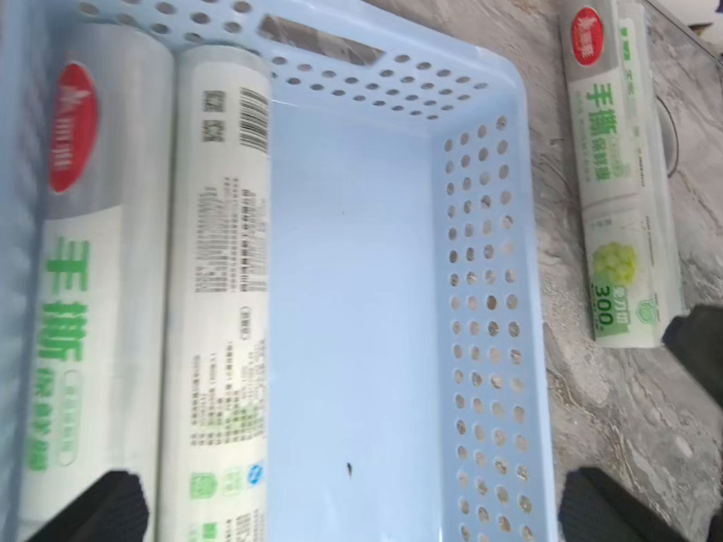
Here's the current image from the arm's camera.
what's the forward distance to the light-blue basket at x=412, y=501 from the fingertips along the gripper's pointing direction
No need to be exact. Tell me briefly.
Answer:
That'd be 127 mm.
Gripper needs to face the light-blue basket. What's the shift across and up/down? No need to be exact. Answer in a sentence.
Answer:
The offset is 37 mm to the right and 182 mm down.
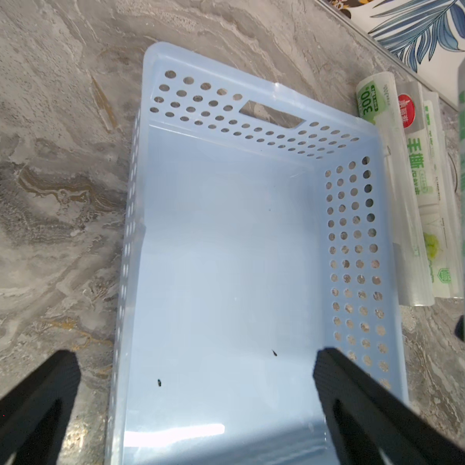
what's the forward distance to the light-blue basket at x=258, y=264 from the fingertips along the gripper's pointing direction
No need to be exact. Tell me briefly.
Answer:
That'd be 166 mm.
